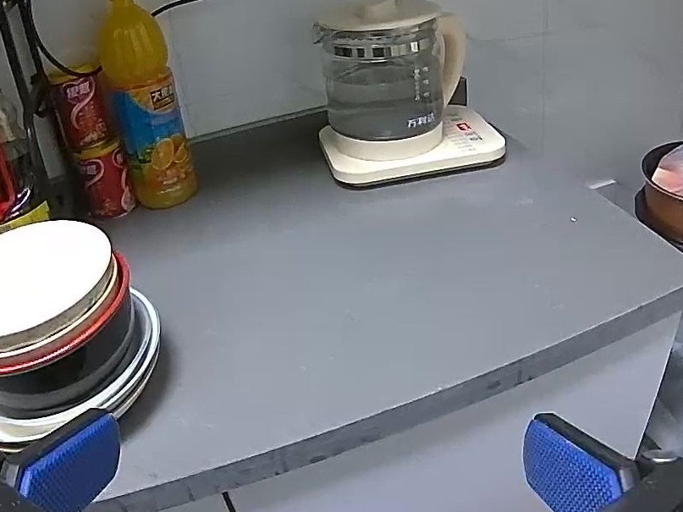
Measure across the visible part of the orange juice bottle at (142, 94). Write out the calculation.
True size ≈ 8.0 cm
Endpoints: (110, 102), (175, 87)
Size in pixels = √((175 − 110)² + (102 − 87)²) = 67 px
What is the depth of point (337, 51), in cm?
69.8
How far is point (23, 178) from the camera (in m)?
0.604
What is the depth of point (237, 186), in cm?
79.7
